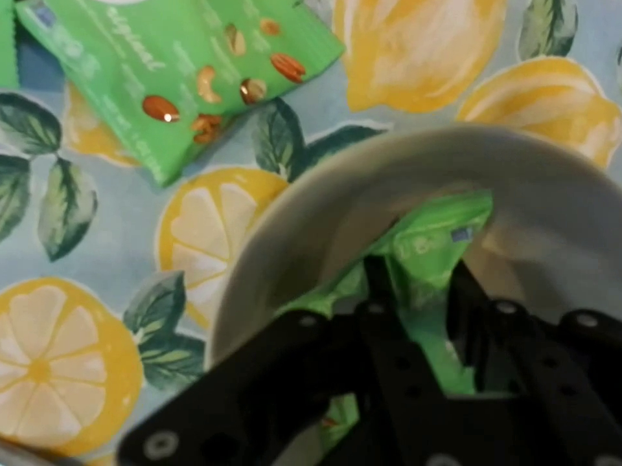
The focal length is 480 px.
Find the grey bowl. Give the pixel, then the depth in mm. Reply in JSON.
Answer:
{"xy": [600, 259], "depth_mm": 153}

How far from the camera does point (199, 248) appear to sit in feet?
0.665

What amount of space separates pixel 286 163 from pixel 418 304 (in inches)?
3.29

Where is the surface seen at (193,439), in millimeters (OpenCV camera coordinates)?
(-20, 36, 84)

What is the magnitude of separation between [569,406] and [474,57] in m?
0.153

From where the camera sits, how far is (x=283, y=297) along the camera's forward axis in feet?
0.559

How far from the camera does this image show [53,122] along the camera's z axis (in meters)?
0.200

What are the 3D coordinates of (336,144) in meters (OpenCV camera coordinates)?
(0.011, -0.037, 0.198)

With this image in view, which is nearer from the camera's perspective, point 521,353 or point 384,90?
point 521,353

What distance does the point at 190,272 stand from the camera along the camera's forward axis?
0.204 meters

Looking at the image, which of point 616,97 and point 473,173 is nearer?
point 473,173

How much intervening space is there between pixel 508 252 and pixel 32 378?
207mm

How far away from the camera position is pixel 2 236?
0.669 ft

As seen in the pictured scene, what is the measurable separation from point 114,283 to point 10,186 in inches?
2.29

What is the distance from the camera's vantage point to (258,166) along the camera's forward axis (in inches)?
7.83

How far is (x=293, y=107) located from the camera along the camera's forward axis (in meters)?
0.197

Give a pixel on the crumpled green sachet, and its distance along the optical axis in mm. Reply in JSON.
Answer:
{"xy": [429, 250], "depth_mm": 151}

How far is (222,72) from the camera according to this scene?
17.8cm
